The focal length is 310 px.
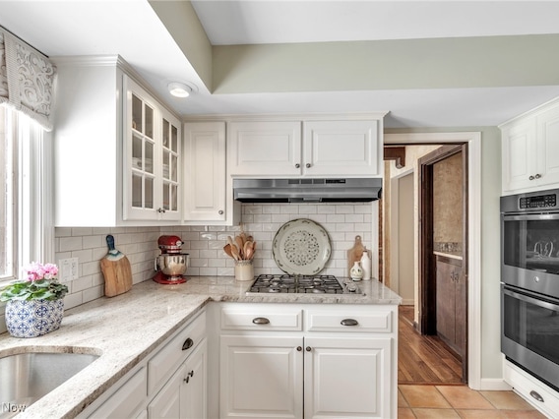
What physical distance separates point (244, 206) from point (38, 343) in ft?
5.39

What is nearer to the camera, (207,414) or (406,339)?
(207,414)

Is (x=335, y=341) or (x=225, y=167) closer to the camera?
(x=335, y=341)

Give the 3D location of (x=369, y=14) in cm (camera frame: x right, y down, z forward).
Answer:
(48, -103, 164)

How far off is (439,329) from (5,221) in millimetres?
3874

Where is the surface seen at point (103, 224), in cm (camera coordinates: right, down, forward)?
(-84, 7, 151)

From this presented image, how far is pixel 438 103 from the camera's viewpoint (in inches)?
79.2

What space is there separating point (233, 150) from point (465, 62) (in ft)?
5.05

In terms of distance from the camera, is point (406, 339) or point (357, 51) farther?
point (406, 339)

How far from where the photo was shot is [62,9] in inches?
46.1

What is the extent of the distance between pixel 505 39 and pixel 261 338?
2.28m

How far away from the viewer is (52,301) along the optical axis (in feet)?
4.22

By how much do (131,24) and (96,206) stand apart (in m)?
0.82

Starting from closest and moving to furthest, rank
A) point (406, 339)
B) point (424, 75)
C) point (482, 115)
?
point (424, 75) < point (482, 115) < point (406, 339)

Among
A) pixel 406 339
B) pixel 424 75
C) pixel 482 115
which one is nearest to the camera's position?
pixel 424 75

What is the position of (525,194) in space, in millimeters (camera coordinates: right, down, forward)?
(1696, -105, 2128)

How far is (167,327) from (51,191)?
34.4 inches

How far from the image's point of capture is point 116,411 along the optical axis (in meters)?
1.01

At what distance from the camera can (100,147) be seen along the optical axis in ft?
4.93

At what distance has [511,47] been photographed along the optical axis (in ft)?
5.81

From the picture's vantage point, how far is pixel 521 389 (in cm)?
221

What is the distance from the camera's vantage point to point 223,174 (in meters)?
2.29

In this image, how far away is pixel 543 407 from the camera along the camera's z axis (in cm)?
201
